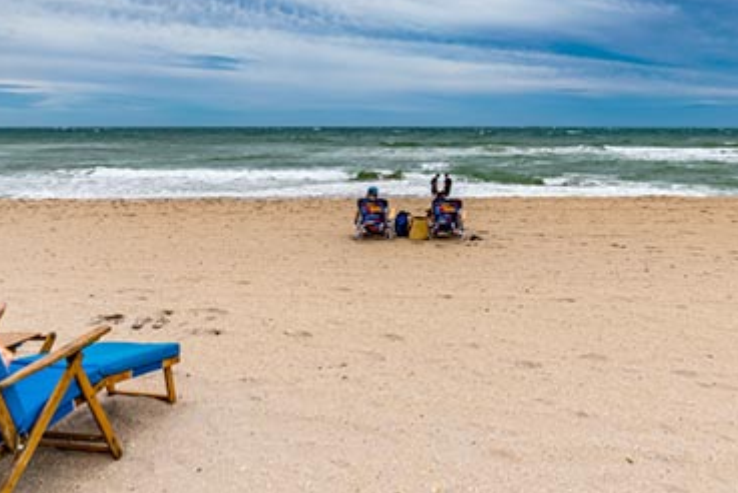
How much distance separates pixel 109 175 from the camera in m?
23.7

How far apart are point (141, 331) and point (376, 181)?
15124mm

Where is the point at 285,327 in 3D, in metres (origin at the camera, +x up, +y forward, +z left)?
(-0.61, 5.58, 0.62)

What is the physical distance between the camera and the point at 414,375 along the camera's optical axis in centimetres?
446

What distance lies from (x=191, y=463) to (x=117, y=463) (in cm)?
34

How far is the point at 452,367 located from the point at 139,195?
49.2 ft

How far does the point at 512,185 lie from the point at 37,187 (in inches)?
515

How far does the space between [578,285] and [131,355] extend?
175 inches

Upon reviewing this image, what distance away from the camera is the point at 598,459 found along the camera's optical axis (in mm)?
3278

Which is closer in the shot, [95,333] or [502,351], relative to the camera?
[95,333]

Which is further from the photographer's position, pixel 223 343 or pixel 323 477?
pixel 223 343

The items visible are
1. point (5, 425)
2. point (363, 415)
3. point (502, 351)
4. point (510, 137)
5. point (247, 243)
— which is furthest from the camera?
point (510, 137)

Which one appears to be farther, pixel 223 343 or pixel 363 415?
pixel 223 343

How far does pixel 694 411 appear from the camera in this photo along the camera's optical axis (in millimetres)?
3764

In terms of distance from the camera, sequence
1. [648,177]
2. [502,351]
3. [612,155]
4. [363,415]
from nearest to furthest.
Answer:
[363,415] < [502,351] < [648,177] < [612,155]

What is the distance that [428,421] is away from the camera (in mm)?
3766

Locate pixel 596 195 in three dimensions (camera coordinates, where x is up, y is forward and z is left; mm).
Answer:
(1219, 16399, -5393)

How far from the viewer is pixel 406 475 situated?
320 centimetres

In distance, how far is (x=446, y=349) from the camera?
195 inches

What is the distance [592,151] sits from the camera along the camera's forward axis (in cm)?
3668

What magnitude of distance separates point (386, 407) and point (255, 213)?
30.7 feet

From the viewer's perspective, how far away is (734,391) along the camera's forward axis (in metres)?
4.04

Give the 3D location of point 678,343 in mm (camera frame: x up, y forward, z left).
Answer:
(-676, 4931, -2185)
